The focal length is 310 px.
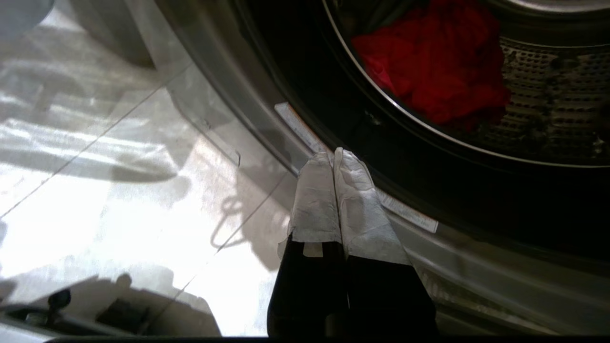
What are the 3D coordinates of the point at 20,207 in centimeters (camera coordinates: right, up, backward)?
(-53.4, -6.5, -56.7)

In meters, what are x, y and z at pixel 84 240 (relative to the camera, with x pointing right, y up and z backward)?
(-0.420, -0.129, -0.574)

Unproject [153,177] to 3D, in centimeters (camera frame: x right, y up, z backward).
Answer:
(-30.5, -1.0, -61.0)

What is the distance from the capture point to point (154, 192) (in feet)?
1.987

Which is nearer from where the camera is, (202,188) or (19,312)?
(19,312)

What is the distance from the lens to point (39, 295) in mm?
550

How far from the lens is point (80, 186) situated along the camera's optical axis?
58.3cm

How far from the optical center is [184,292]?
0.586 m

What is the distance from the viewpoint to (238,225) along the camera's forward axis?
625 mm

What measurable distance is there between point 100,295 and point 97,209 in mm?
159

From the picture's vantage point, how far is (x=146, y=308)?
1.859 feet

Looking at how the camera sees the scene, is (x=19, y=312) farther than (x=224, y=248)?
No

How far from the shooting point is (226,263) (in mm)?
609

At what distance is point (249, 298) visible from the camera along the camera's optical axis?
607 mm

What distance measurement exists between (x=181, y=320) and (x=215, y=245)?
0.494 feet

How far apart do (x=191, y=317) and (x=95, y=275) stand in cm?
19.4

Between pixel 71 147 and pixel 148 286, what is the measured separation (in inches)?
12.32

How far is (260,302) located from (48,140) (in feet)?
1.745

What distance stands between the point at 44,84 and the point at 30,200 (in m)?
0.239

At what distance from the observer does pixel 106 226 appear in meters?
0.581
